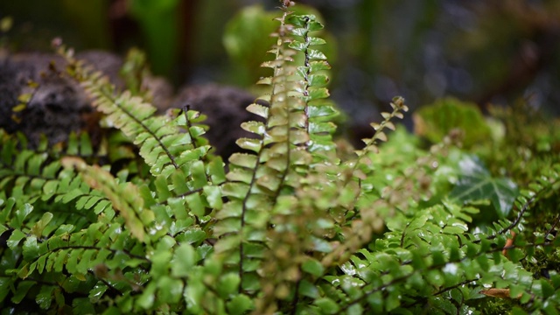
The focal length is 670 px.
**Question:** What's the z-distance of the green leaf located at [451, 120] from the camera?
**Answer:** The camera is 676 mm from the green leaf located at [451, 120].

**Question:** Please estimate how far the young fern frond located at [136, 120] lies from the ivy-shaped leaf located at [484, 186].
**Answer:** Estimated: 274 mm.

**Question:** Could you check which is nearer to the camera, the young fern frond located at [136, 120] or the ivy-shaped leaf located at [484, 186]?
**Answer:** That would be the young fern frond.

